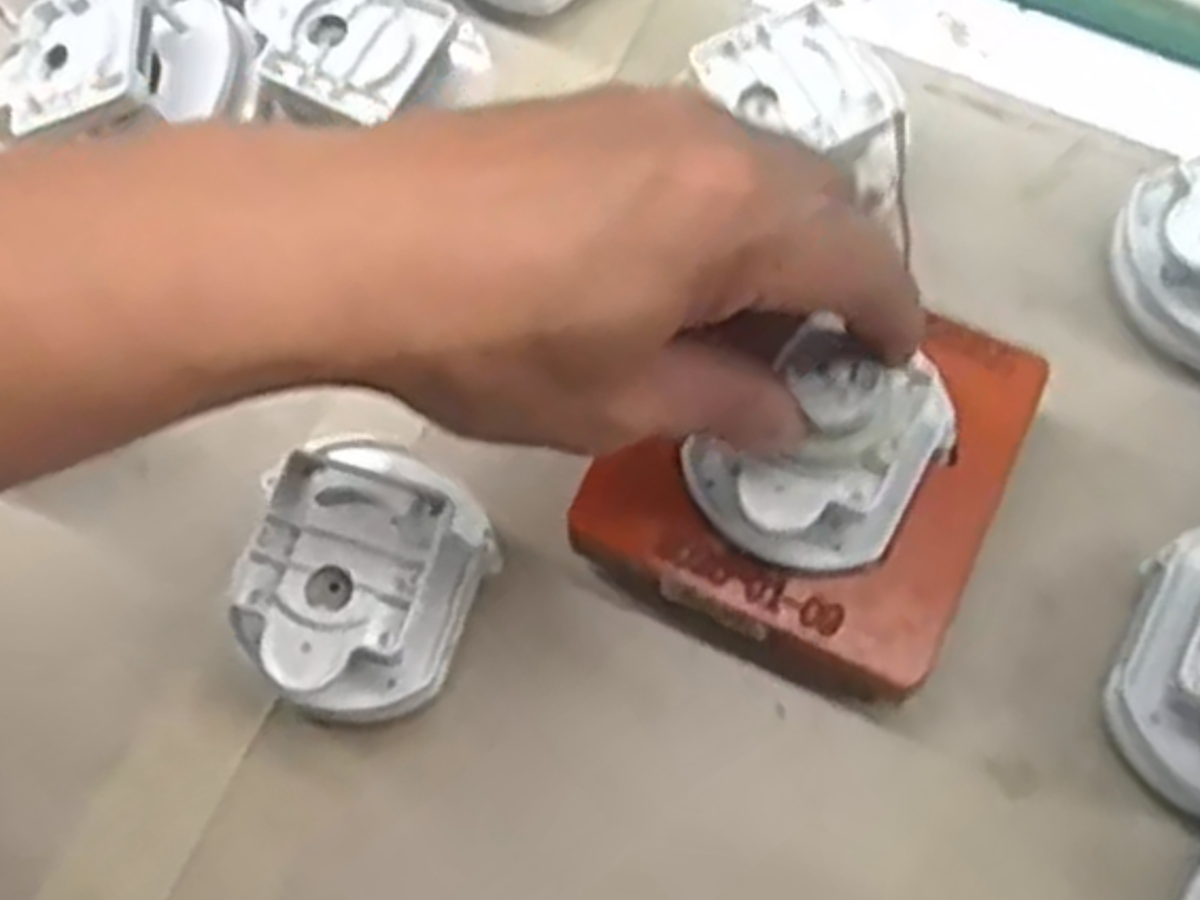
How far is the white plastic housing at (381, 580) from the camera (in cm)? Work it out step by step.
Edges: (410, 452), (294, 706)
True size ≈ 7.1 cm
Size in pixels = √((410 − 294)² + (706 − 452)²) = 279 px
Focal length ≈ 1530 px
Depth = focal length × true size / size in pixels = 1530 × 7.1 / 279 = 38.9 cm
